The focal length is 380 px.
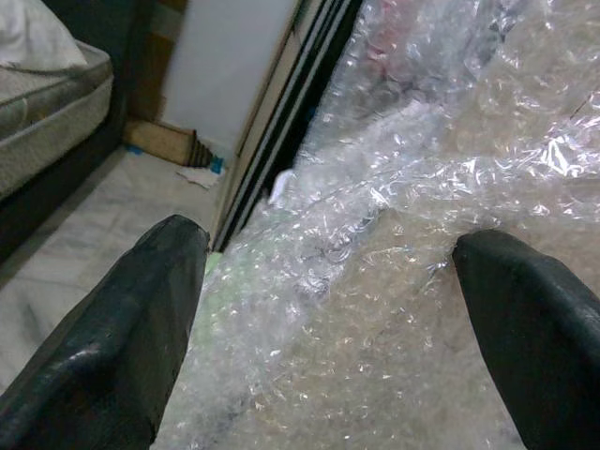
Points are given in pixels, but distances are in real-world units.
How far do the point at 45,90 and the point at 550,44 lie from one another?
1068 mm

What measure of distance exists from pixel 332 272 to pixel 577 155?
0.233 feet

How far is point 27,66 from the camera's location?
888 mm

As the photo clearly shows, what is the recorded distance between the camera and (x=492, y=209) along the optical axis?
9.5 centimetres

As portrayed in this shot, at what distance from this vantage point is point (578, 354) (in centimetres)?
6.0

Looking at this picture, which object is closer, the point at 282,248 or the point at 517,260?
the point at 517,260

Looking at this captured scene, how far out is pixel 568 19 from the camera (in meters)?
0.09

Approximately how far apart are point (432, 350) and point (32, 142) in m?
1.02

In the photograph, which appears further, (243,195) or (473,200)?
(243,195)

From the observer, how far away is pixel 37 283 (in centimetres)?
92.3

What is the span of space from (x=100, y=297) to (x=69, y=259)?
44.11 inches

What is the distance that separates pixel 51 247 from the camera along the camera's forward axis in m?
1.01

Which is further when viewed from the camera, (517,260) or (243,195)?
(243,195)

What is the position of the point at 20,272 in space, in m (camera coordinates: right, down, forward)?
(-0.689, 0.122, 0.925)

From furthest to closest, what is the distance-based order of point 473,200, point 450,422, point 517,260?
1. point 450,422
2. point 473,200
3. point 517,260

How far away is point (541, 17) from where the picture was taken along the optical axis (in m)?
0.09

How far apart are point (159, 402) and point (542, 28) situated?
0.12 meters

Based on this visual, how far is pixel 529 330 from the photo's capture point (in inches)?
2.81

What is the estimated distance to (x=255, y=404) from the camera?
0.14m

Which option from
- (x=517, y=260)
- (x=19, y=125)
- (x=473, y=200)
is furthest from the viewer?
(x=19, y=125)

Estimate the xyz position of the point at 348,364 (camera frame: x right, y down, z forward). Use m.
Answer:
(0.014, 0.044, 0.119)

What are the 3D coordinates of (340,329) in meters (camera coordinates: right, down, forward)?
(0.012, 0.033, 0.117)

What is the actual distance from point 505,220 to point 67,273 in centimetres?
110.8
